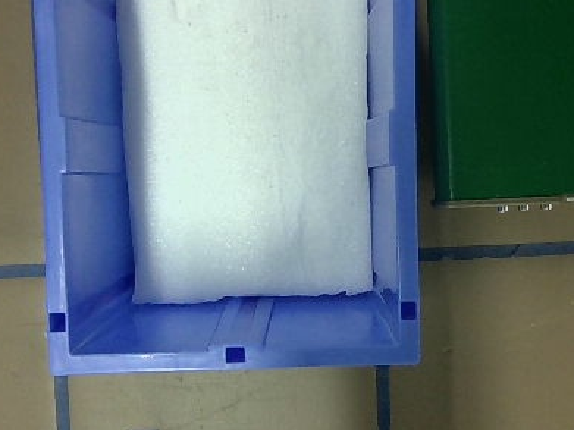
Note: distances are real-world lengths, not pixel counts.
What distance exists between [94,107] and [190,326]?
147mm

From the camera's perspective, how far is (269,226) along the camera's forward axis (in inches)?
18.69

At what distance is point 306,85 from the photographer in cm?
46.9

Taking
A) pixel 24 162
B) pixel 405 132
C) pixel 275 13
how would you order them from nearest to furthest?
pixel 405 132 < pixel 275 13 < pixel 24 162

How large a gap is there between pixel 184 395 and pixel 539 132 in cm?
31.7

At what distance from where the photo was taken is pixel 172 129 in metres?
0.471

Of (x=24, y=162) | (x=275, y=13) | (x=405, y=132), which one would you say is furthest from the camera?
(x=24, y=162)

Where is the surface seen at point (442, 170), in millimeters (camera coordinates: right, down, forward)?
(101, -28, 436)

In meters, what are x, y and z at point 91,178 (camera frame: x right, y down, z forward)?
(-0.117, -0.022, 0.413)

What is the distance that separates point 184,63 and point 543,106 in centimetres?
24.1

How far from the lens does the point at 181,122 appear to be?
47.1 centimetres

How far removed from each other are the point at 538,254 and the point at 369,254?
0.136m

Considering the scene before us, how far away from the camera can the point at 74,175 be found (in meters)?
0.388

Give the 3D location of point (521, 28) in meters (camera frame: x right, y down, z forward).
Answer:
(0.149, -0.119, 0.425)

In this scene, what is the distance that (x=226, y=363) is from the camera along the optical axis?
1.219ft

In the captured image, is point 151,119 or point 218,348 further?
point 151,119

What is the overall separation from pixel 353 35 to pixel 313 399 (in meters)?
0.270

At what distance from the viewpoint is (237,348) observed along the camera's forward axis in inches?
14.70

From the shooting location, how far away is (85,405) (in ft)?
1.705

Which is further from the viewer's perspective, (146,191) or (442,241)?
(442,241)

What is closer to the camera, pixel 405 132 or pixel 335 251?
pixel 405 132

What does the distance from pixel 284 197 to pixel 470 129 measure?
0.134 meters

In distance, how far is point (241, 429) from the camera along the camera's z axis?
1.706ft
